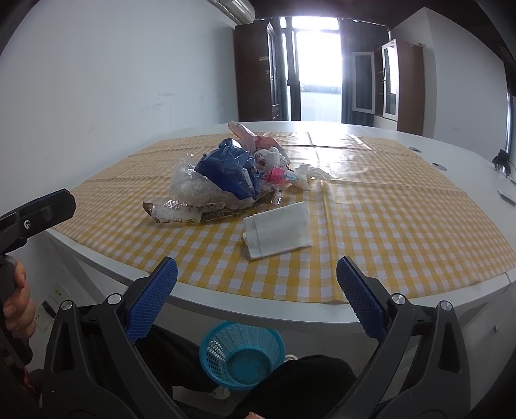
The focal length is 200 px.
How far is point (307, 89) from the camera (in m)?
3.108
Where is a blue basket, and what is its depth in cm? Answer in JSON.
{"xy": [237, 354], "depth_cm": 67.0}
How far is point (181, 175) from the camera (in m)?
0.307
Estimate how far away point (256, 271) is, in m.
0.197
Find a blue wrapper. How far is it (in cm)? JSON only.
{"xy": [228, 166], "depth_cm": 26.8}
